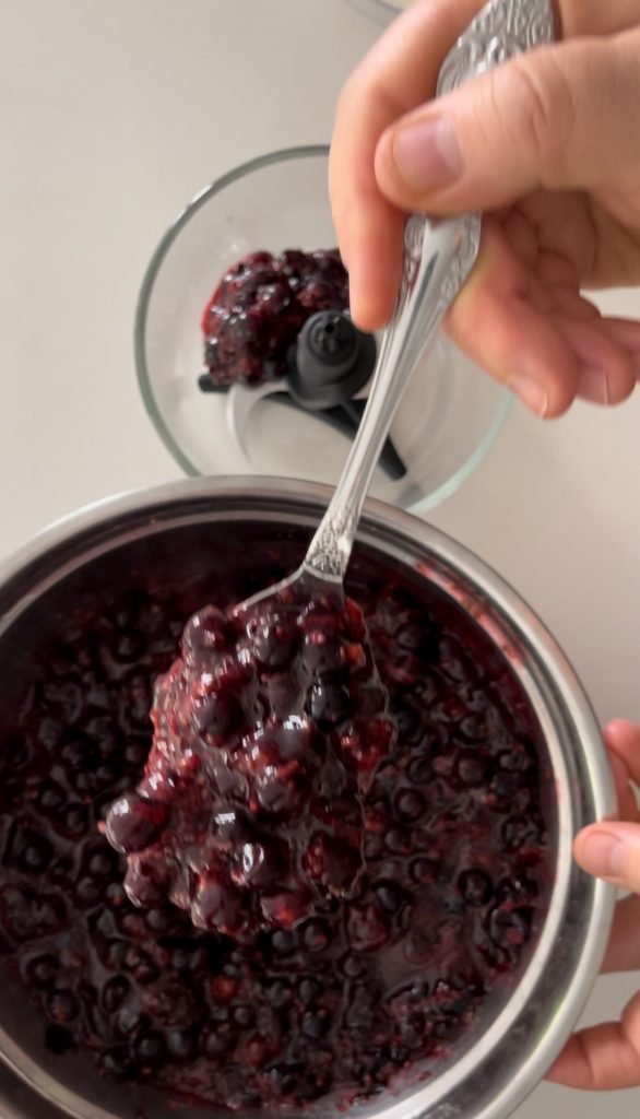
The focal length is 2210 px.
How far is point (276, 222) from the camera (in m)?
0.54
